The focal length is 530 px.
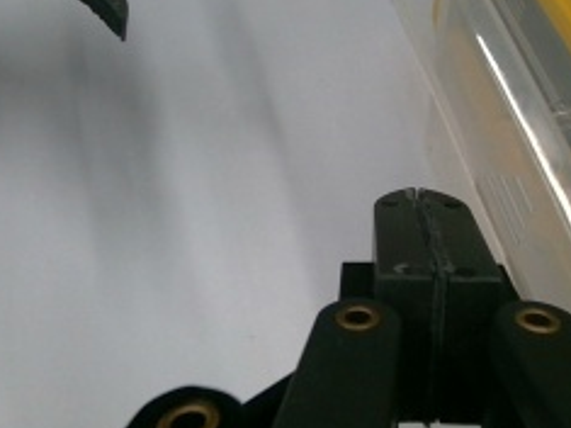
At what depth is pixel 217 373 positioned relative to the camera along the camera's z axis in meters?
0.271

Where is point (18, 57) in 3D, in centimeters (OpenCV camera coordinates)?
(-17.2, -10.3, 36.9)

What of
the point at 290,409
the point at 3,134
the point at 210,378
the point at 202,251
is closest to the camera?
the point at 290,409

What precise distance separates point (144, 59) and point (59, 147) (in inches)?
3.02

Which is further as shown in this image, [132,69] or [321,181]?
[132,69]

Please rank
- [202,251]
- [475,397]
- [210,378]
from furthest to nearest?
[202,251]
[210,378]
[475,397]

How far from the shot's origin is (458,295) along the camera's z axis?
3.15 inches

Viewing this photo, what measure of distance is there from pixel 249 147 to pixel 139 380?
5.47 inches

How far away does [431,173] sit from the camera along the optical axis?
0.299 meters

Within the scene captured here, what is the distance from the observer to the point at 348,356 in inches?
2.71

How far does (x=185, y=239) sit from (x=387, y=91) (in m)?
0.151

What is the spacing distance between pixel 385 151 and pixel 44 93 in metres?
0.218

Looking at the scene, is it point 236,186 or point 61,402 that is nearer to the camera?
point 61,402

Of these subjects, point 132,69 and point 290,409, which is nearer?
point 290,409

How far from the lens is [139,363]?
0.278m

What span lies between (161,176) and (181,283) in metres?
0.067

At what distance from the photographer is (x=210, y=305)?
28.5 cm

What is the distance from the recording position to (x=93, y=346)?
0.935 ft

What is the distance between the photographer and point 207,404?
65mm

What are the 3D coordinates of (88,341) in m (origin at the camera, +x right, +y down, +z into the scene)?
(-0.098, 0.064, 0.287)

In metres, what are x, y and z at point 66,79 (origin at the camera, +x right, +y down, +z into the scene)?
(-0.138, -0.087, 0.358)

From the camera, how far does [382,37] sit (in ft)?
1.125

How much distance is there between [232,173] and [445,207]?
20.8 cm
